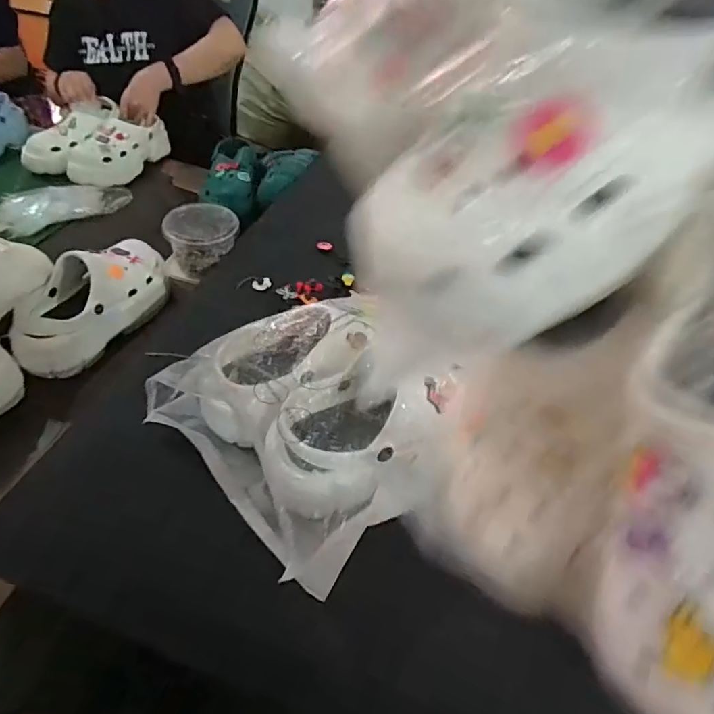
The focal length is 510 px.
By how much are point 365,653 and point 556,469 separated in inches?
18.29

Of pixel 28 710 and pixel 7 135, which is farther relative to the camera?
pixel 7 135

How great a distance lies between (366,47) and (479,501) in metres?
0.278

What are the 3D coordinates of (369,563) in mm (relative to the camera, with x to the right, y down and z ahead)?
(13, 256, 672)

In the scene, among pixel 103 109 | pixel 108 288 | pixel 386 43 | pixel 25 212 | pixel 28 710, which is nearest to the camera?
pixel 386 43

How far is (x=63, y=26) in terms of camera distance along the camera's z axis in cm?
110.5

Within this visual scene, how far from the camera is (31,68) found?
141.9 centimetres

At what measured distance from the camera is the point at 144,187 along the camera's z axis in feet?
3.434

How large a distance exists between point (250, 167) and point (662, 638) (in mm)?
951

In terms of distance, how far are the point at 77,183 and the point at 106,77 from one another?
36.8 centimetres

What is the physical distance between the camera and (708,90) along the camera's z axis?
18.7 centimetres

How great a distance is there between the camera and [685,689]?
0.220m

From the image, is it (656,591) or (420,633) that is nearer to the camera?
(656,591)

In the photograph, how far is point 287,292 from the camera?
2.270ft

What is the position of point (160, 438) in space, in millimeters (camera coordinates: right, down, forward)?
(-242, 95, 622)

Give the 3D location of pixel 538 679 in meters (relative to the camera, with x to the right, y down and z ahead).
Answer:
(0.194, 0.344, 0.593)

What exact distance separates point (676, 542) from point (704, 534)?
0.035 ft

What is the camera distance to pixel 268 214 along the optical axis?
32.25 inches

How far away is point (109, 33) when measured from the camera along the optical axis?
1128 mm

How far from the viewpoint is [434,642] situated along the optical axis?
63.7cm

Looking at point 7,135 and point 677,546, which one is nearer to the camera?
point 677,546

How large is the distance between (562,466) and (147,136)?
113.4cm

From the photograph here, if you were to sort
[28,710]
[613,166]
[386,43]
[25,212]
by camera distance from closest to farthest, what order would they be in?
[613,166] → [386,43] → [28,710] → [25,212]
